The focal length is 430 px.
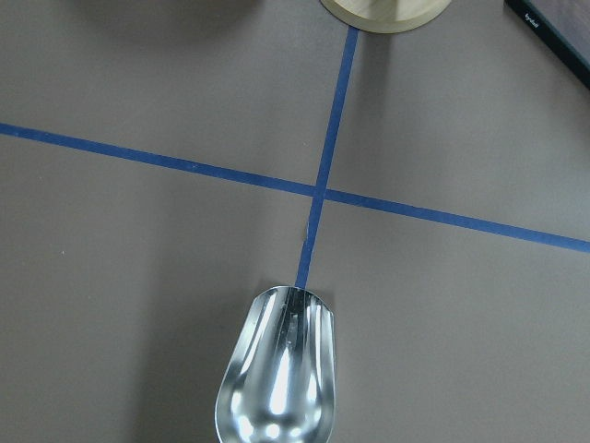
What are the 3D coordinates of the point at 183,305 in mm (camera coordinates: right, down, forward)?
(-103, 78, 390)

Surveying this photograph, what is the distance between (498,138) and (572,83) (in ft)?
0.291

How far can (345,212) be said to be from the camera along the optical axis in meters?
0.392

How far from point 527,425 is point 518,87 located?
1.016 feet

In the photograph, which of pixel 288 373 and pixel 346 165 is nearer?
pixel 288 373

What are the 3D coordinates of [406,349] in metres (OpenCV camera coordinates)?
(0.100, 0.117, 0.387)

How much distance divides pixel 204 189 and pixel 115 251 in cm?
9.9

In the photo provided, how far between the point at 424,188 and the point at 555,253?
133 millimetres

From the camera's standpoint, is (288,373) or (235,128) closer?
(288,373)

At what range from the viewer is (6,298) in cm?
39.0

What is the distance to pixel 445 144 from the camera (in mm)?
395

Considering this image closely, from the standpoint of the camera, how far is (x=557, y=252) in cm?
39.0

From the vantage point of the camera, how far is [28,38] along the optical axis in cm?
40.1

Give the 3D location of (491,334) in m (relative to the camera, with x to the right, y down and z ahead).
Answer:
(0.178, 0.104, 0.387)

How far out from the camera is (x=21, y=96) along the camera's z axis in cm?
39.8

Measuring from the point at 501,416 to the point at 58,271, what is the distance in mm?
424

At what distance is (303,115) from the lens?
1.300 ft

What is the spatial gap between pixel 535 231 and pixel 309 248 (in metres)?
0.208

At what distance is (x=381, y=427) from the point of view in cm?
38.4

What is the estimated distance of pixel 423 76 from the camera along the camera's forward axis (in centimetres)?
39.8

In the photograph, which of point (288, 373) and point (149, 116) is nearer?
point (288, 373)
